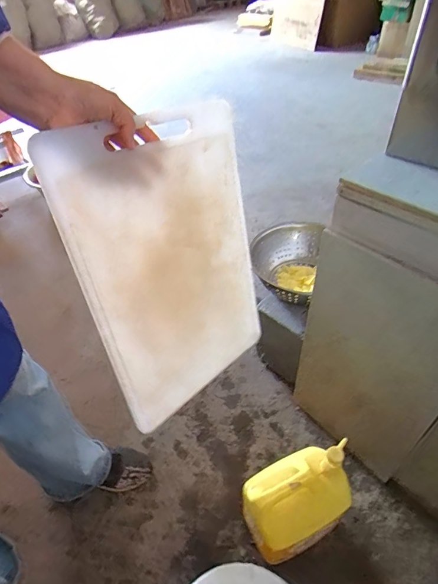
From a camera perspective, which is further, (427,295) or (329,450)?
(329,450)

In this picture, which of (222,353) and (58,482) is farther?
(58,482)

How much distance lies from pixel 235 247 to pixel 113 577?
2.458 feet

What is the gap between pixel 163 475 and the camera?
0.893 m

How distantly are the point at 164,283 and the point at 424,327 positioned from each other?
0.425m

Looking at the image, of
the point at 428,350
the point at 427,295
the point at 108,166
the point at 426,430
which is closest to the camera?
the point at 108,166

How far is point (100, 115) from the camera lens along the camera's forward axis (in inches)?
16.21

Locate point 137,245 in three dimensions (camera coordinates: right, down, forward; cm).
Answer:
(-11.3, -6.5, 48.9)

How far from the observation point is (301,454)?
0.701 metres

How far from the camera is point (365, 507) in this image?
81.3cm

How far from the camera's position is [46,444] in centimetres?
66.8

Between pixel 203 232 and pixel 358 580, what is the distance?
79.2cm

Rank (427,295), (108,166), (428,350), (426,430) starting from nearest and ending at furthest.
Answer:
(108,166) → (427,295) → (428,350) → (426,430)

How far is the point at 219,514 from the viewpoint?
2.712 ft

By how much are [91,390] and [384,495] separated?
0.852m

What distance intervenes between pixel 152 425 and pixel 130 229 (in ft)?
1.045

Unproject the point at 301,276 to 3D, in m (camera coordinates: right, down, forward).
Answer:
(0.236, -0.045, 1.008)

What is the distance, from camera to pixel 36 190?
176.5cm

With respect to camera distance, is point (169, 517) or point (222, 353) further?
point (169, 517)

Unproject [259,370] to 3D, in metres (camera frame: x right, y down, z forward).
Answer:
(0.125, 0.244, 1.091)

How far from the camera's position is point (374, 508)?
2.659 feet

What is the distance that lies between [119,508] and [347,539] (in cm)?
53.2

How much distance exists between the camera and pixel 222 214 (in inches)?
23.45
